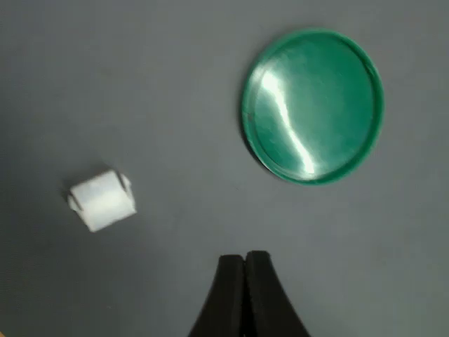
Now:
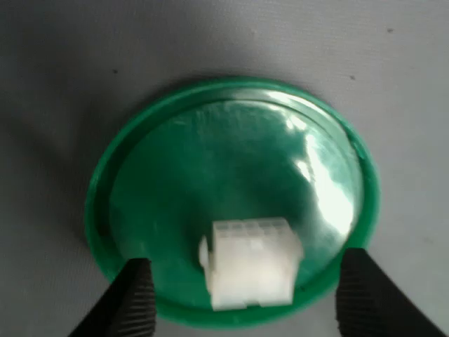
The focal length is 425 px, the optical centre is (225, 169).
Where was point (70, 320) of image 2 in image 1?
on the gripper
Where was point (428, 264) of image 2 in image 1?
[406, 158]
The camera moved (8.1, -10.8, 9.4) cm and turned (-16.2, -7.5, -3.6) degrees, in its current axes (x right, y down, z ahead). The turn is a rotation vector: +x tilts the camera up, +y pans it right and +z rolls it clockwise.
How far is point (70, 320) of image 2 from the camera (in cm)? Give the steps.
Same point in image 1: it moves with the camera, so can't triangulate
Estimated depth ≈ 8.8 cm
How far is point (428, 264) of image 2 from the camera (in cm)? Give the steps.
Same point in image 1: (406, 158)
Lens distortion: small
Corrected for the turn = (406, 158) rotated by (16.2, 7.5, 3.6) degrees = (491, 43)
Parallax in y = 43 - 264 = -221 px
Pixels from centre = 43 - 169 = -126 px
Depth = (focal length × move down - pixels from centre × move ahead) / parallax = (425 × (-10.8) - (-126) × 9.4) / (-221) = (-4590 - (-1184.4)) / (-221) = -3405.6 / (-221) = 15.4 cm
